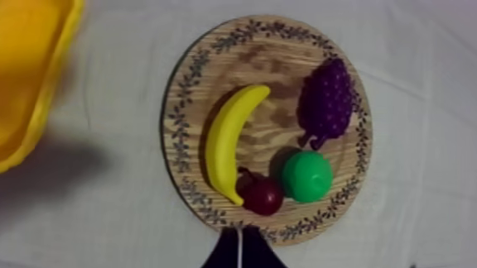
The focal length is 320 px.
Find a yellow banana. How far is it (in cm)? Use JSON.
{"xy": [234, 113], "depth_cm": 38.6}
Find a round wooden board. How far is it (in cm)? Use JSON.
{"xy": [261, 50], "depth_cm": 42.8}
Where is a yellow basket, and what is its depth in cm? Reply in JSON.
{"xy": [14, 32], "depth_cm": 30.8}
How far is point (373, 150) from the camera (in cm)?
50.6
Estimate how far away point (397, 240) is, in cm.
52.9
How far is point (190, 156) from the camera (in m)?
0.399
